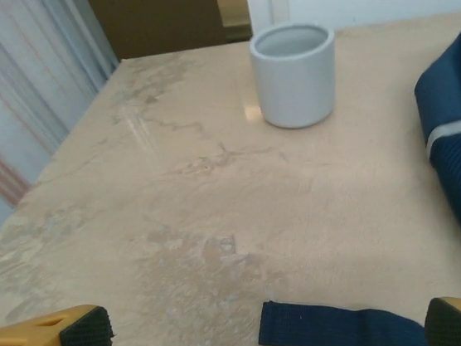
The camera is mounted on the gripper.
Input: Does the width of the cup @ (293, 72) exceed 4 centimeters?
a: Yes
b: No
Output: a
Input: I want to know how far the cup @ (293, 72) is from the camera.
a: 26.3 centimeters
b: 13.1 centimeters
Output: a
